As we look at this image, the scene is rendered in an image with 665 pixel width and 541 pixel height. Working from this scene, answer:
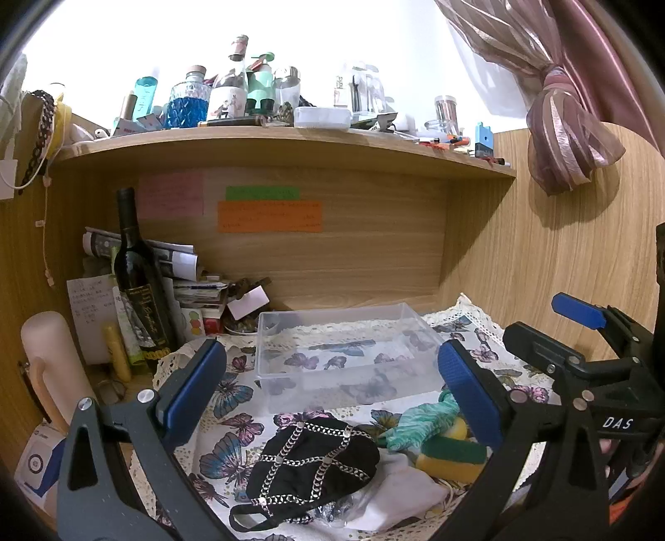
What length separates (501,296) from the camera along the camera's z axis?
16.65 inches

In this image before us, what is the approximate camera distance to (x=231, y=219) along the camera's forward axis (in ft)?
1.49

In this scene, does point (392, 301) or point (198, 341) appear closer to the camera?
point (198, 341)

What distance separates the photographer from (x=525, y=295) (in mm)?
365

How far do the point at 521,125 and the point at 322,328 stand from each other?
59.8 centimetres

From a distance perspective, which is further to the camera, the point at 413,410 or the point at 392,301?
the point at 392,301

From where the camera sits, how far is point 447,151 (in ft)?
1.02

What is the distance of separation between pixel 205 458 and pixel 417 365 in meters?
0.27

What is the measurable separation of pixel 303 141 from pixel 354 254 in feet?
1.03

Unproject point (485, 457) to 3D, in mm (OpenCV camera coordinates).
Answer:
(135, 166, 148)

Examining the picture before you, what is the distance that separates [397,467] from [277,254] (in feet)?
1.38

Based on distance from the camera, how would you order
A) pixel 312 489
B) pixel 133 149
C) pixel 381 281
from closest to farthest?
pixel 312 489
pixel 133 149
pixel 381 281

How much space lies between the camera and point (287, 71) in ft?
1.04

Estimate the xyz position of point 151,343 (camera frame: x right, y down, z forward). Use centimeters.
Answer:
(-25.3, 10.4, 28.1)

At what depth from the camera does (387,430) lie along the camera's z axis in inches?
10.01

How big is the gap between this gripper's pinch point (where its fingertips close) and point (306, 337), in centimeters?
34.7

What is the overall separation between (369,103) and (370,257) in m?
0.33

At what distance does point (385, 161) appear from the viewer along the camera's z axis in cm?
38.2

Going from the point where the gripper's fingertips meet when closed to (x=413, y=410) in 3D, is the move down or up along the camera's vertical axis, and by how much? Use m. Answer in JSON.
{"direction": "down", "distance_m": 0.117}

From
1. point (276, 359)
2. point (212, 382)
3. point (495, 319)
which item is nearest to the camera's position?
point (212, 382)

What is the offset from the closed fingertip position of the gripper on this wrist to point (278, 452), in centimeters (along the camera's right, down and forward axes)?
(-4.9, 13.2, 5.4)

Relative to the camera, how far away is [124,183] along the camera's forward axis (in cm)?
36.4

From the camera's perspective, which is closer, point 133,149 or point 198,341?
point 133,149

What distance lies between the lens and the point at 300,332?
475 mm

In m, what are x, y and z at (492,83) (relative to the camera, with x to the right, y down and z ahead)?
(0.377, -0.435, 0.389)

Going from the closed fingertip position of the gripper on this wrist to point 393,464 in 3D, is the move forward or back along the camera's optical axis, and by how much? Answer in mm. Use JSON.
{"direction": "forward", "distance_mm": 45}

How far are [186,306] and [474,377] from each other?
0.40 metres
